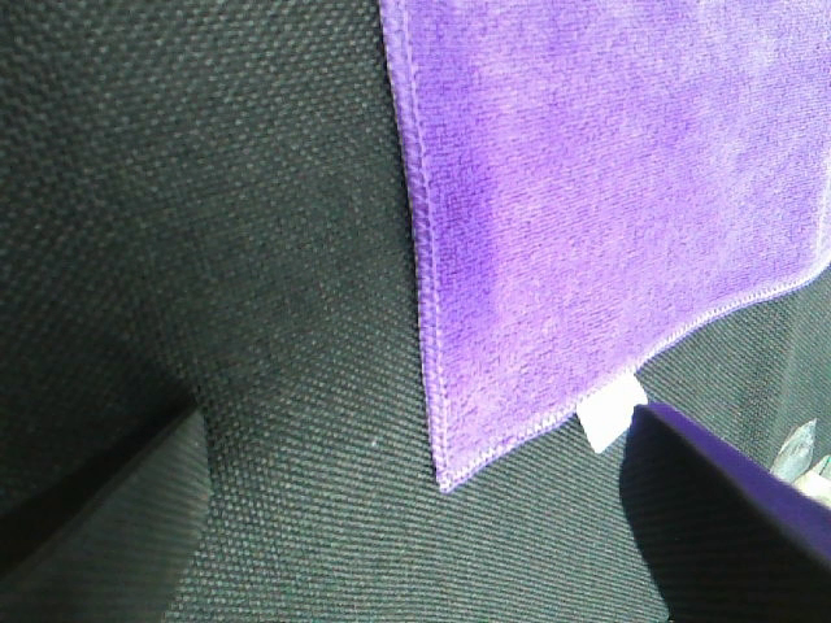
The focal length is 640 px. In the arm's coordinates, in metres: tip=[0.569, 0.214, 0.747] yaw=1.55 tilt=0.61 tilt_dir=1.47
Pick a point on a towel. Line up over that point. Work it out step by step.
Towel: pixel (616, 158)
Where the gripper would land: (341, 386)
Gap right in the image ≈ 0.089 m
Gap up in the image ≈ 0.039 m
Image right, in the arm's axes = (cos(yaw), sin(yaw)) = (cos(1.55), sin(1.55)) = (0.021, 1.000)
Image up, in the arm's axes = (-sin(yaw), cos(yaw)) = (-1.000, 0.021)
Move = gap right × image right + gap up × image up = 0.089 × (0.021, 1.000) + 0.039 × (-1.000, 0.021) = (-0.037, 0.090) m
New position = tip + move = (0.569, 0.214) + (-0.037, 0.090) = (0.532, 0.304) m
Distance to move = √((-0.037)² + 0.090²) = 0.097 m
Already lined up (within 0.02 m)? 0.097 ≥ 0.02, so no
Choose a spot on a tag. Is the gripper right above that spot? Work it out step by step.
Tag: pixel (604, 414)
Where the gripper would land: (341, 386)
Gap right in the image ≈ 0.098 m
Gap up in the image ≈ -0.046 m
Image right, in the arm's axes = (cos(yaw), sin(yaw)) = (cos(1.55), sin(1.55)) = (0.021, 1.000)
Image up, in the arm's axes = (-sin(yaw), cos(yaw)) = (-1.000, 0.021)
Move = gap right × image right + gap up × image up = 0.098 × (0.021, 1.000) + (-0.046) × (-1.000, 0.021) = (0.048, 0.097) m
New position = tip + move = (0.569, 0.214) + (0.048, 0.097) = (0.617, 0.311) m
Distance to move = √(0.048² + 0.097²) = 0.108 m
Lined up (within 0.02 m)? 0.108 ≥ 0.02, so no
